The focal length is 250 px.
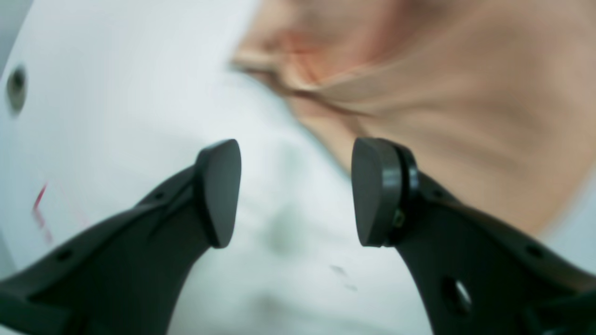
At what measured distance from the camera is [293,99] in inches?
7.83

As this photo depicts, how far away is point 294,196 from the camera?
0.21 m

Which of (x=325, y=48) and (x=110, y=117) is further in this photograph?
(x=110, y=117)

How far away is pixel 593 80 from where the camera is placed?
0.446 feet

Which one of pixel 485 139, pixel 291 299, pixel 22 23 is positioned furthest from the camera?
pixel 22 23

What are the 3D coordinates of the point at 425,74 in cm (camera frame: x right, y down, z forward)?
(8.2, -6.4, 16.8)

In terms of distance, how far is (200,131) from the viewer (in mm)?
234

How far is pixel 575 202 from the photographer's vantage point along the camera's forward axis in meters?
0.15

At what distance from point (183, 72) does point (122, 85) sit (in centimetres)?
8.4

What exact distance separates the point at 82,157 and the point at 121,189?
7.4cm

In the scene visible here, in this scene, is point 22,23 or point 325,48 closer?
point 325,48

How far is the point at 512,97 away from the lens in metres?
0.15

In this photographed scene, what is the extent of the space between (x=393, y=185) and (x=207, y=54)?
21.0cm

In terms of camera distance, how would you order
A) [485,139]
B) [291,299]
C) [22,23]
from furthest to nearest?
[22,23] > [291,299] > [485,139]

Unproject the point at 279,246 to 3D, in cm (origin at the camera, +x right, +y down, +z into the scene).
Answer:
(-2.0, 6.6, 21.8)

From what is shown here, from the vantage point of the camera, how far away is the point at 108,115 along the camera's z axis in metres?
0.28

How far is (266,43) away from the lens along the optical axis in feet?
0.66

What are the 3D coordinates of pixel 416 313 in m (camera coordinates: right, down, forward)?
(0.085, 0.108, 0.188)

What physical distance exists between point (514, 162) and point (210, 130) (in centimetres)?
22.9

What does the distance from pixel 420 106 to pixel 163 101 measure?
0.752ft

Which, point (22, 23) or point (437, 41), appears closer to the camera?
point (437, 41)

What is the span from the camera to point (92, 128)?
0.941 feet

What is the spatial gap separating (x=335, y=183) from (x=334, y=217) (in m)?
0.03
